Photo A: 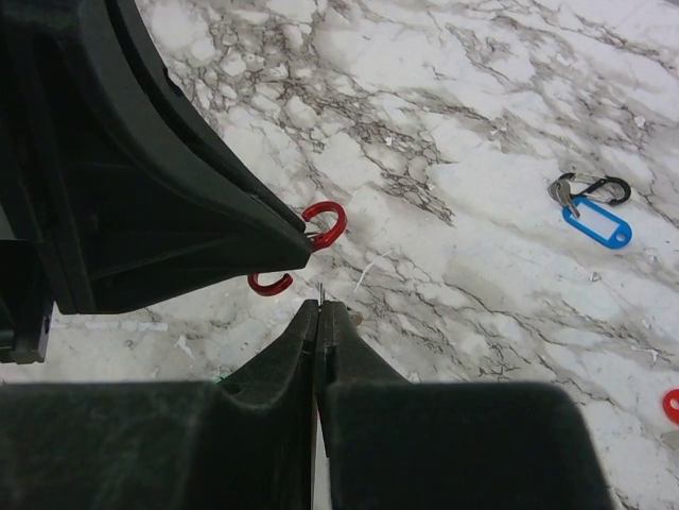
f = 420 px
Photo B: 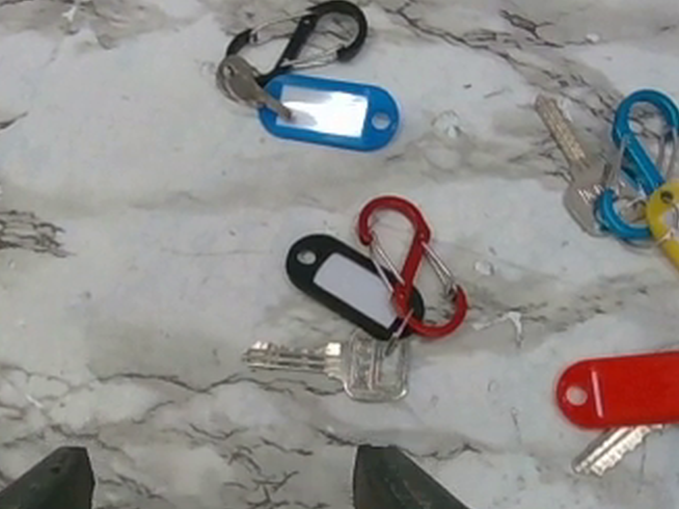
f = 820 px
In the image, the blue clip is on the right.
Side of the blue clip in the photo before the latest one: right.
